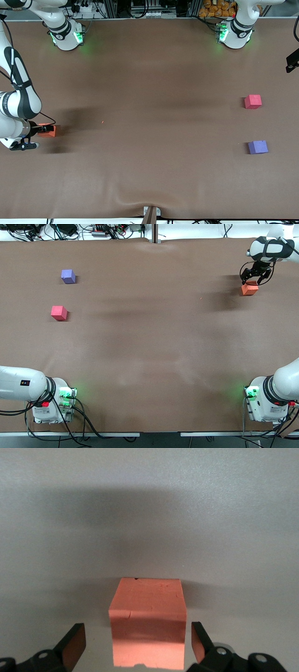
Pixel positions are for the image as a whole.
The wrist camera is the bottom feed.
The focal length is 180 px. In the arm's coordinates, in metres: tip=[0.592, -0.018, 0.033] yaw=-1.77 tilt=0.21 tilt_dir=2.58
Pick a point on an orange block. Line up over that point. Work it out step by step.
Orange block: at (147, 625)
Where the gripper would land: (138, 626)
Error right in the image ≈ 0.009 m
Error up in the image ≈ 0.010 m
Image right, in the arm's axes = (cos(yaw), sin(yaw)) = (cos(-1.77), sin(-1.77)) = (-0.198, -0.980)
Image up, in the arm's axes = (-sin(yaw), cos(yaw)) = (0.980, -0.198)
Move = error right × image right + error up × image up = 0.009 × (-0.198, -0.980) + 0.010 × (0.980, -0.198) = (0.008, -0.011) m
Target = tip + move = (0.592, -0.018) + (0.008, -0.011) = (0.600, -0.029) m
Distance to move = √(0.008² + (-0.011)²) = 0.014 m
Already lined up (within 0.02 m)? 0.014 < 0.02, so yes
